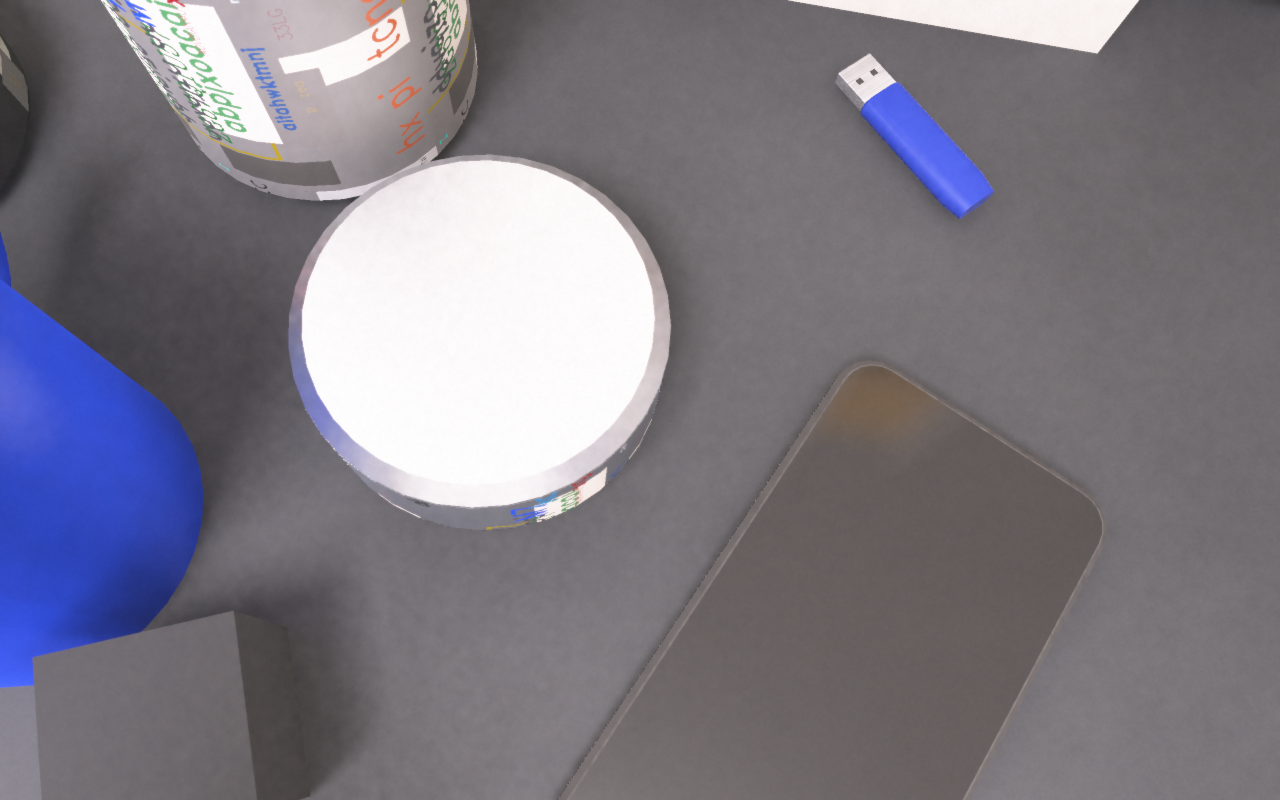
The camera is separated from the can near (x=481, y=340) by 22 cm.
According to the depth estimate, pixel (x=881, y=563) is 23 cm from the camera.
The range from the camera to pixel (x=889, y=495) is 24 cm.
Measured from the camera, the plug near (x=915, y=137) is 27 cm away.
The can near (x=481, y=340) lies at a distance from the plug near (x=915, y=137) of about 14 cm.
